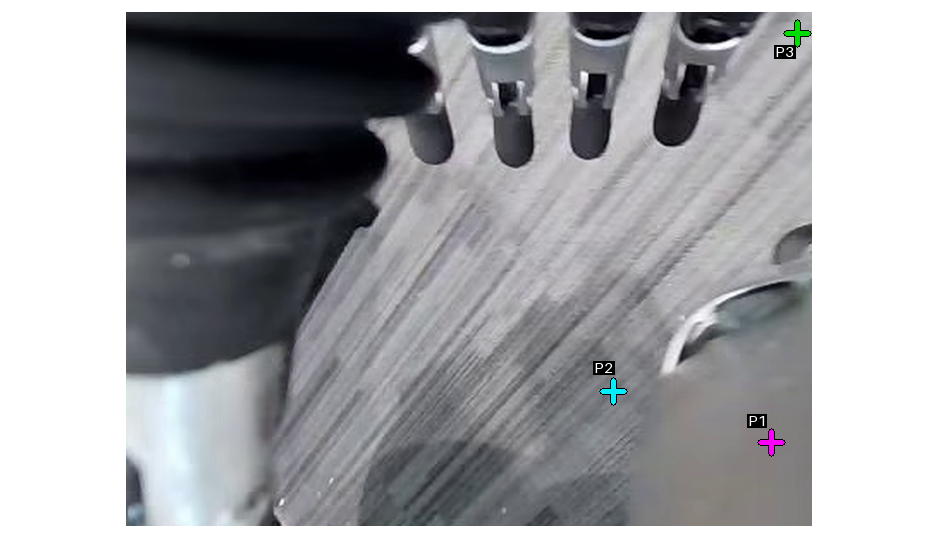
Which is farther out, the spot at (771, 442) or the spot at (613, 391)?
the spot at (613, 391)
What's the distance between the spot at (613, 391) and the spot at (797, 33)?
45.1 centimeters
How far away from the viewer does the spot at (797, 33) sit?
50.1 centimeters
